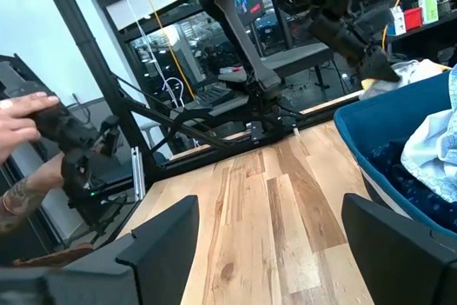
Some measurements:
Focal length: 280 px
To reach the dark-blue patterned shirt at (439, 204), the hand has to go right.
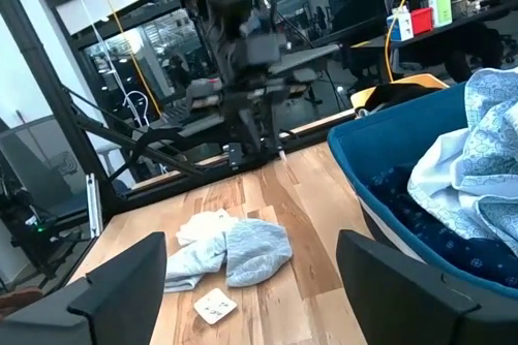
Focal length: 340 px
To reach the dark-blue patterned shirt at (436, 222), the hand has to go right.
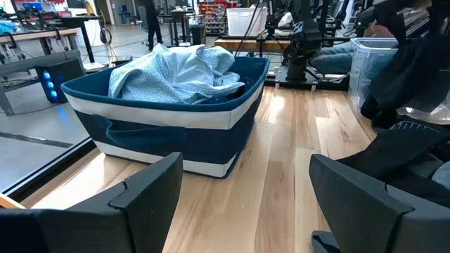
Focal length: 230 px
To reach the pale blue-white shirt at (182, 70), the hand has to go left.
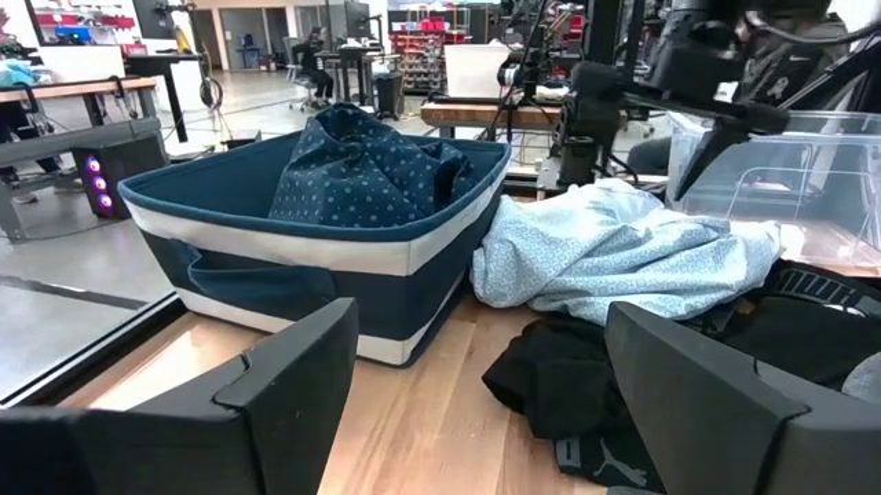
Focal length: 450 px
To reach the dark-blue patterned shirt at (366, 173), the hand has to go left.
